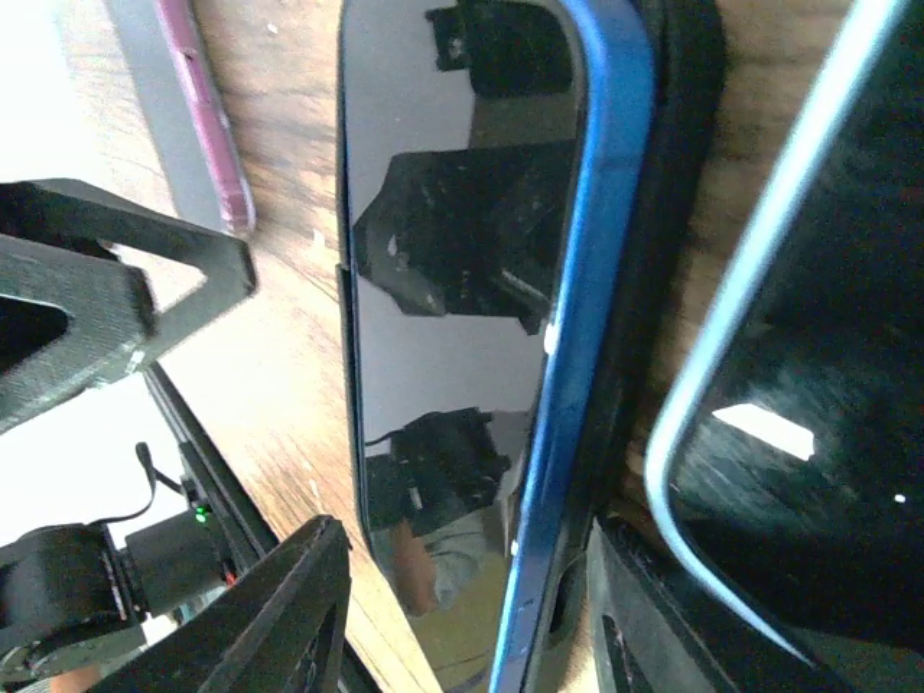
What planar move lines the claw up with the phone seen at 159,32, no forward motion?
10.9 centimeters left / 8.9 centimeters up

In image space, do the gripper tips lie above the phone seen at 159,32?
no

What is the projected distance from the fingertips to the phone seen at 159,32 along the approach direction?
15.0 centimeters

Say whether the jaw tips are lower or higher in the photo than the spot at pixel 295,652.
higher

